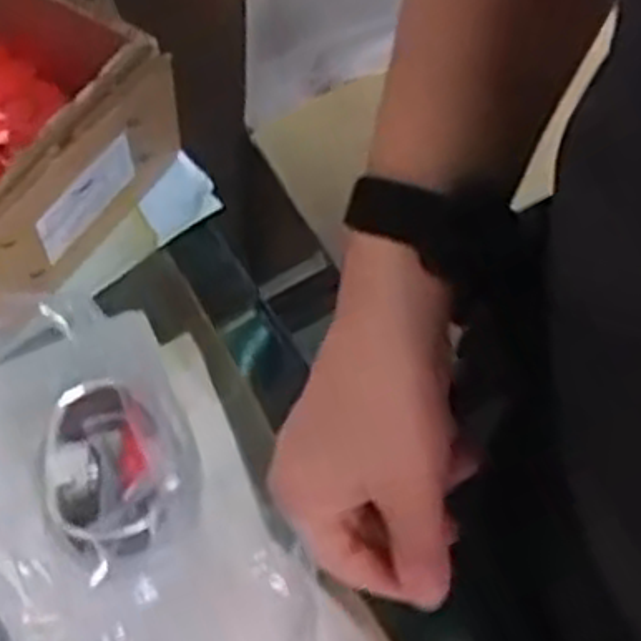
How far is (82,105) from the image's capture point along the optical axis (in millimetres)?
527

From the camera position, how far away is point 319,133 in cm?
73.8

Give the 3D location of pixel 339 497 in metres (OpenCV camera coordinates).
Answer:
(0.007, 0.069, 0.432)

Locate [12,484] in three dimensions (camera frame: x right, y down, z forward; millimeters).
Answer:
(-152, 81, 534)

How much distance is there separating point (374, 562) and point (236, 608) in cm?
7.3

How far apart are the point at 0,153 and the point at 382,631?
1.084 feet

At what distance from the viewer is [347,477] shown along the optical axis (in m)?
0.428

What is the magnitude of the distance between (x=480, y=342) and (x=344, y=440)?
68mm

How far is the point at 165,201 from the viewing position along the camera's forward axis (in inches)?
24.34

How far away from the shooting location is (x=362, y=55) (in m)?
0.725

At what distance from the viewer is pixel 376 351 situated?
421mm

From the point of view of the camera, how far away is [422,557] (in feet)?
1.417

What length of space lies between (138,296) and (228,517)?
132mm

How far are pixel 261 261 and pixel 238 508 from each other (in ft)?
1.210

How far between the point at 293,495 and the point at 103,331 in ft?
0.595

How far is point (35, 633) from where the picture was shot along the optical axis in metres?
0.493

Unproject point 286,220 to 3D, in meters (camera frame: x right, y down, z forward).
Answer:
(-0.027, -0.078, 0.863)

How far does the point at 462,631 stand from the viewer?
1.597ft

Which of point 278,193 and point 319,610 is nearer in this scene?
point 319,610
